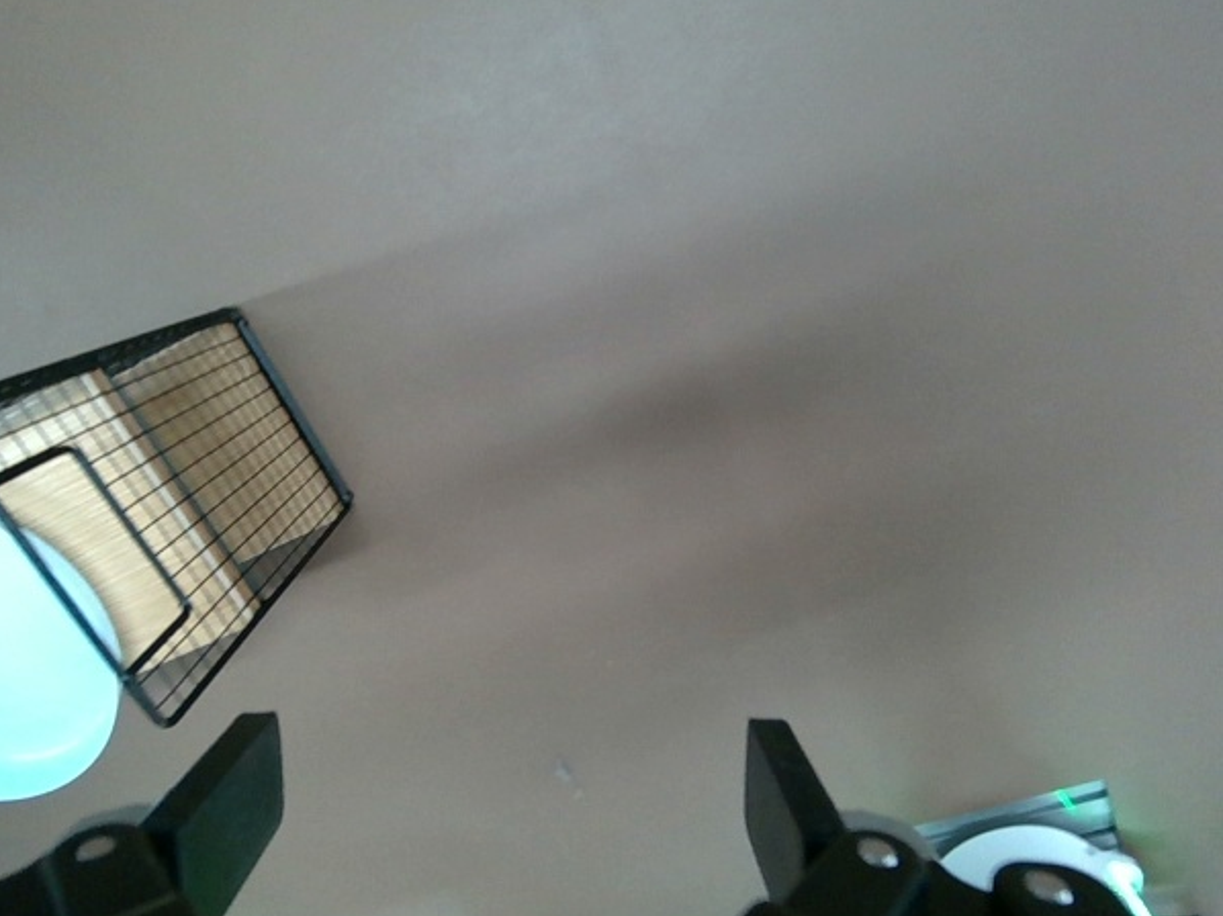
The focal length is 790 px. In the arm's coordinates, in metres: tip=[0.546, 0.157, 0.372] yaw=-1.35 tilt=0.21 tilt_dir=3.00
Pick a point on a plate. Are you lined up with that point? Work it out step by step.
Plate: pixel (17, 698)
Where the gripper would land: (594, 364)
Offset right in the picture ≈ -0.319 m
Offset up in the picture ≈ -0.159 m
Picture right, in the arm's axes = (cos(yaw), sin(yaw)) = (cos(-1.35), sin(-1.35)) = (0.219, -0.976)
Picture up, in the arm's axes = (-sin(yaw), cos(yaw)) = (0.976, 0.219)
Move = offset right * picture right + offset up * picture up = -0.319 * (0.219, -0.976) + (-0.159) * (0.976, 0.219) = (-0.225, 0.277) m
New position = tip + move = (0.546, 0.157) + (-0.225, 0.277) = (0.321, 0.434) m
Length of the move = sqrt((-0.225)^2 + 0.277^2) = 0.357 m
Lined up (within 0.02 m)? 0.357 >= 0.02, so no
